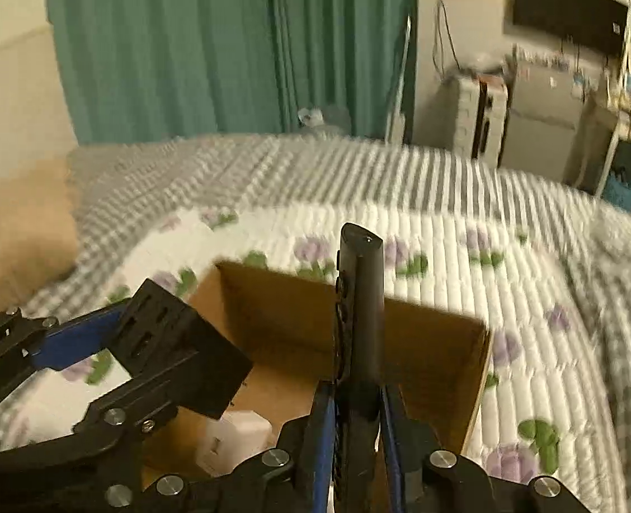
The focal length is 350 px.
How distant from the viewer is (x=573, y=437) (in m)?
0.179

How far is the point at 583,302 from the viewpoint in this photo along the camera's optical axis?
0.267 metres

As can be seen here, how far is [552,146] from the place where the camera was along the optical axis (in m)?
1.548

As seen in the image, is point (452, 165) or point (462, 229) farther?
point (452, 165)

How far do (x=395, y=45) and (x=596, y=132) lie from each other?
4.442ft

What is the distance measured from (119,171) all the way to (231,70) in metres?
1.360

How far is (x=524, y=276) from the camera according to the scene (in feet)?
1.116

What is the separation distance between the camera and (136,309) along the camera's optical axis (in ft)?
0.438

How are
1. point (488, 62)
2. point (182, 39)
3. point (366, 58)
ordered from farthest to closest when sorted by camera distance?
point (366, 58) > point (488, 62) > point (182, 39)

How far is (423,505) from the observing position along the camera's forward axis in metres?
0.059

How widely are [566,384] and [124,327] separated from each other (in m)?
0.311

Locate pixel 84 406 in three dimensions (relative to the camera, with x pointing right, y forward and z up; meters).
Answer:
(-0.239, 0.267, -0.138)

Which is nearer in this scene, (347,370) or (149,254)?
(347,370)

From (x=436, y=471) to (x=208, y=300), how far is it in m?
0.245

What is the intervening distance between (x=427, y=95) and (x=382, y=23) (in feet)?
1.861

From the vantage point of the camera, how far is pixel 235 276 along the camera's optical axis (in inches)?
11.24

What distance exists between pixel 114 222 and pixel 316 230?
302 mm

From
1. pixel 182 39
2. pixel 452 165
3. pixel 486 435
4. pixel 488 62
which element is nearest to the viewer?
pixel 486 435

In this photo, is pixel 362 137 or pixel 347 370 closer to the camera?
pixel 347 370

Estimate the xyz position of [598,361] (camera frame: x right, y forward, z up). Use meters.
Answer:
(0.238, 0.209, -0.082)

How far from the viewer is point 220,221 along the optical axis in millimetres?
499

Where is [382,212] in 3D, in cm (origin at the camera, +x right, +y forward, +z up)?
(8.8, 45.5, 5.9)

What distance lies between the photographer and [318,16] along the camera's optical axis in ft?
6.174
